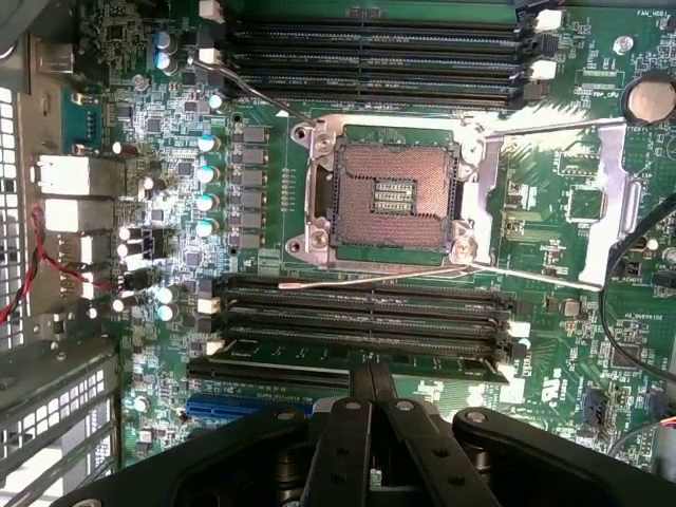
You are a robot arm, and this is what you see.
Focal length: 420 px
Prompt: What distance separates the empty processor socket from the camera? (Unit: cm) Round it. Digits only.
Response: 20

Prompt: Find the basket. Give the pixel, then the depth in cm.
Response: Not found

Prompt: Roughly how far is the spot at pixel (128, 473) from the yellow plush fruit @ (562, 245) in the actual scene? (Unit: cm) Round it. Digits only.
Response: Not in view

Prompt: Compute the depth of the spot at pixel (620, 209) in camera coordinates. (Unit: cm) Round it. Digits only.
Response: 14

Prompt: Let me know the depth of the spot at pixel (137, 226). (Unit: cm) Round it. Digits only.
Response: 22

